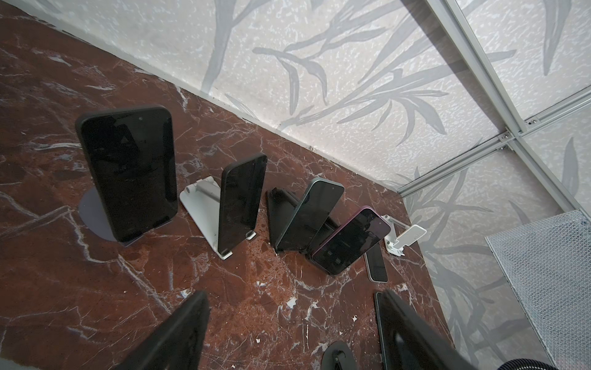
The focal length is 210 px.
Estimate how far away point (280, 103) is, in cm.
52.9
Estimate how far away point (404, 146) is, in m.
0.688
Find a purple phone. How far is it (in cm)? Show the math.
Pixel: (366, 228)
Edges: (319, 266), (380, 216)
Span in pixels = √((380 - 319)² + (266 - 216)²) = 79 px
True span ≈ 14.9 cm
Depth = focal length × true span / span in pixels = 210 × 14.9 / 79 = 39.6 cm
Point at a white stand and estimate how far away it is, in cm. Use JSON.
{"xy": [415, 232], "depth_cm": 57.6}
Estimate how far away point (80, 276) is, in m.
0.230
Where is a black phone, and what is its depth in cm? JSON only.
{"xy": [126, 137], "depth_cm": 18.5}
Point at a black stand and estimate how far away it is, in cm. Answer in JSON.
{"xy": [337, 357], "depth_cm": 36.0}
